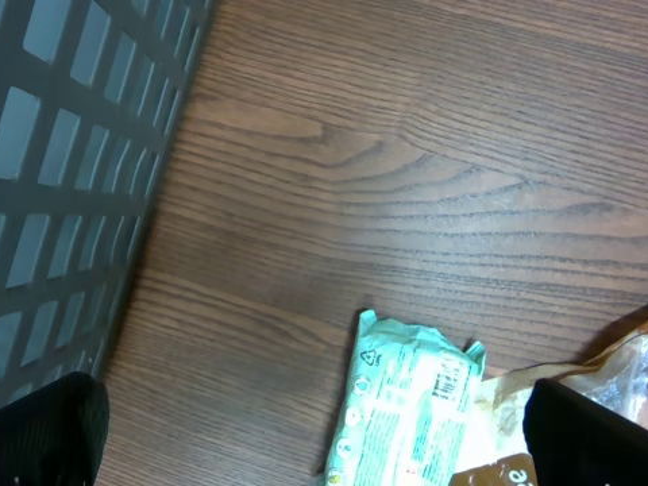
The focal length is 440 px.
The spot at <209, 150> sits 28.4 centimeters from the camera.
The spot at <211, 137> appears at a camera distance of 28.4 centimeters.
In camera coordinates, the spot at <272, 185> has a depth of 28.3 centimeters.
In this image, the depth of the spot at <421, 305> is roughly 28.1 centimeters.
